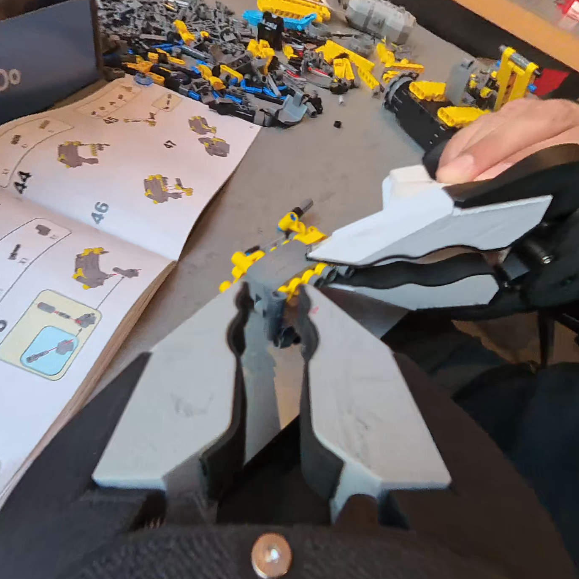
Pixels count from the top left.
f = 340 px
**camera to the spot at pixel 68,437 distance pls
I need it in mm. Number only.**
66

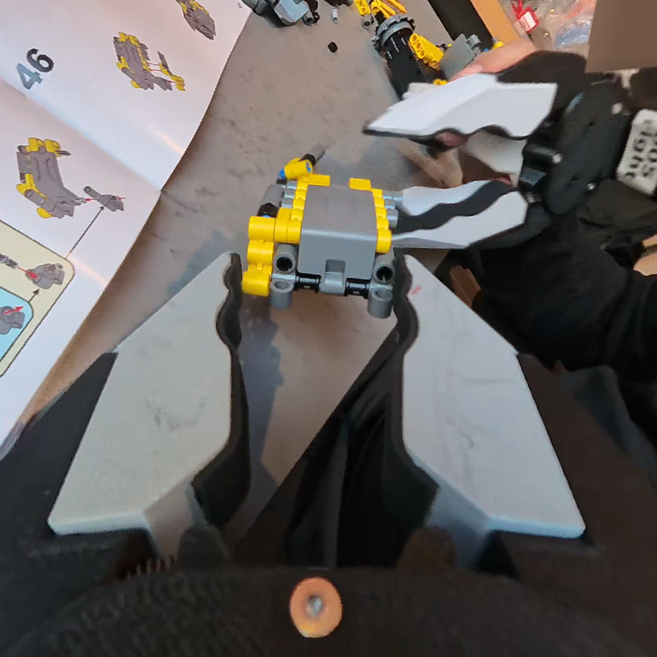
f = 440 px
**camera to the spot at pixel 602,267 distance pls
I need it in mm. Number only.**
403

